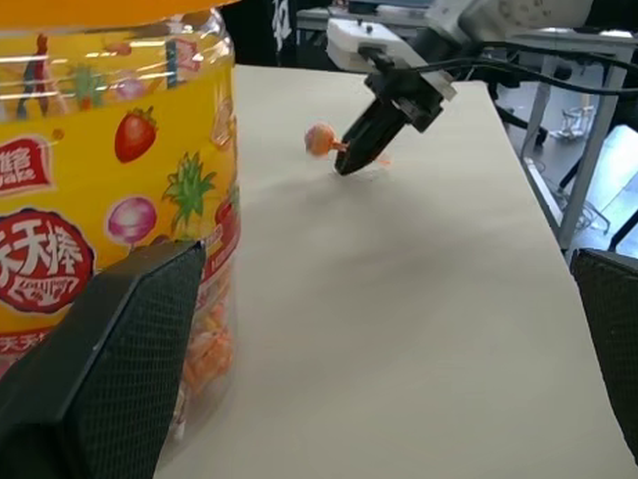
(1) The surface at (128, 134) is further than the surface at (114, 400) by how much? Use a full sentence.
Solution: Compared with the surface at (114, 400), the surface at (128, 134) is farther from the lens by 8.4 centimeters.
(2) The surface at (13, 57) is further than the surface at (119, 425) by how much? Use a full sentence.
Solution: Compared with the surface at (119, 425), the surface at (13, 57) is farther from the lens by 6.4 centimeters.
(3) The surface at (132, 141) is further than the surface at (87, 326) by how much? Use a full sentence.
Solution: Compared with the surface at (87, 326), the surface at (132, 141) is farther from the lens by 8.4 centimeters.
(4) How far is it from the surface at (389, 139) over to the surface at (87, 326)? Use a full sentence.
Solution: Measured point to point, the surface at (389, 139) and the surface at (87, 326) are 41.6 centimeters apart.
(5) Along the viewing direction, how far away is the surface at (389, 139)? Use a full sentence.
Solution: The camera is separated from the surface at (389, 139) by 46.2 centimeters.
